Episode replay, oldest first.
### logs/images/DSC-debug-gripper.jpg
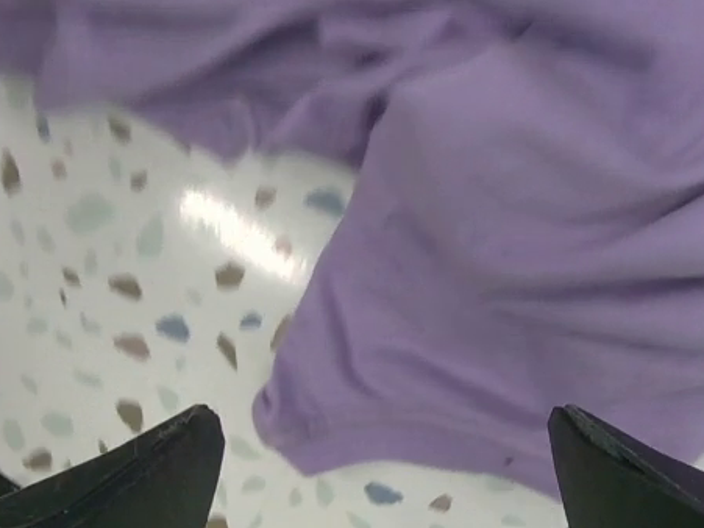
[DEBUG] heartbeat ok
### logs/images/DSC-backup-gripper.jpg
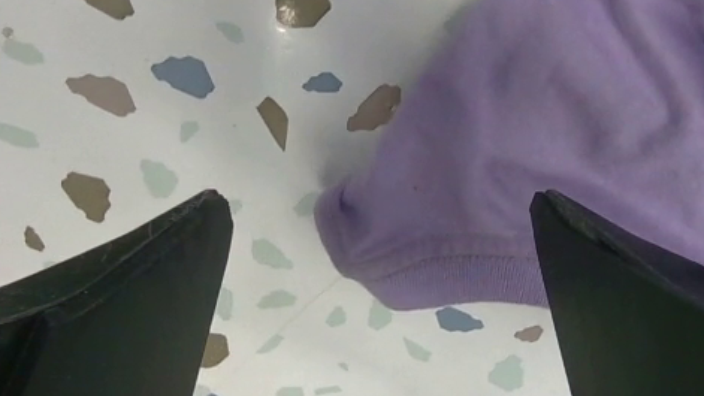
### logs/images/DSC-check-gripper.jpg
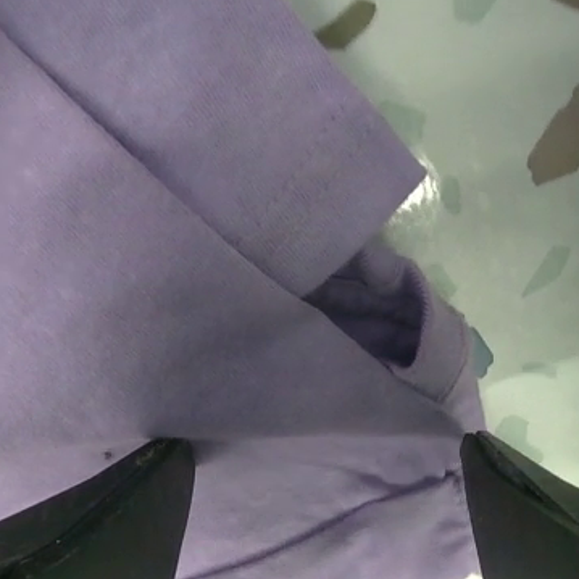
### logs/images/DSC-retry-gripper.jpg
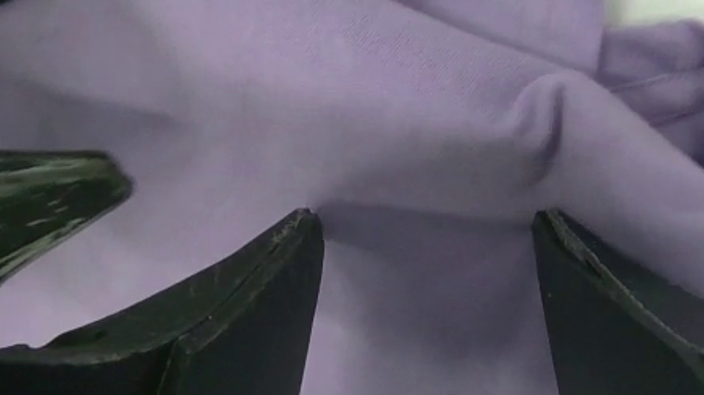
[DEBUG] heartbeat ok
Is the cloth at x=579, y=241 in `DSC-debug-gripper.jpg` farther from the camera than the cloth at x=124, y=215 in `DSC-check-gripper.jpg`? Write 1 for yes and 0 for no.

1

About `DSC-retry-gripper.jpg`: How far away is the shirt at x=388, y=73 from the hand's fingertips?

Approx. 37 millimeters.

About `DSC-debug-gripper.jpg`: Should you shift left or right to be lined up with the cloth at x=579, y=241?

Right.

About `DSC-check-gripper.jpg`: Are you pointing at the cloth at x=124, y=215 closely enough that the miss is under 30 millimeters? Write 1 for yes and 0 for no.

0

